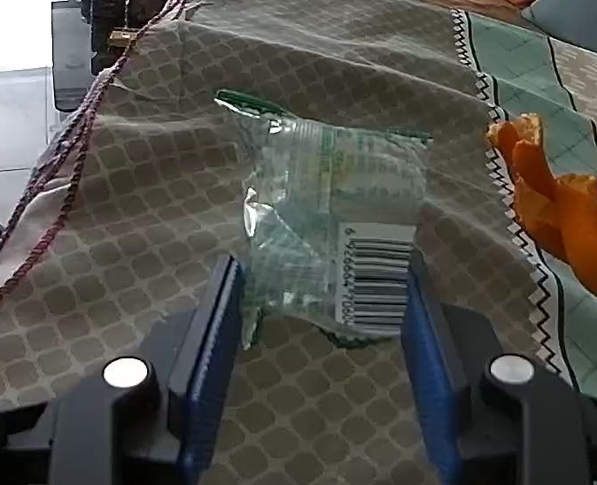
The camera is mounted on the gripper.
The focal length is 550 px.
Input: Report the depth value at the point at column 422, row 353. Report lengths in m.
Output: 0.095m
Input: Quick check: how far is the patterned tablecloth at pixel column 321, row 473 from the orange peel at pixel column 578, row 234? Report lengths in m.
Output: 0.113m
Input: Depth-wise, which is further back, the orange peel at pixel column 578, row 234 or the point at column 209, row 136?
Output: the point at column 209, row 136
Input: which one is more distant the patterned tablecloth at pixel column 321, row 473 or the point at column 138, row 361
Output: the patterned tablecloth at pixel column 321, row 473
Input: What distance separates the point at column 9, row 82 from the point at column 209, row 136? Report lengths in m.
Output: 1.538m
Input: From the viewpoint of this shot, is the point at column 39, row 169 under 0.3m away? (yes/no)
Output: yes
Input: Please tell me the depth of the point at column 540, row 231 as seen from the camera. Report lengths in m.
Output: 0.175m
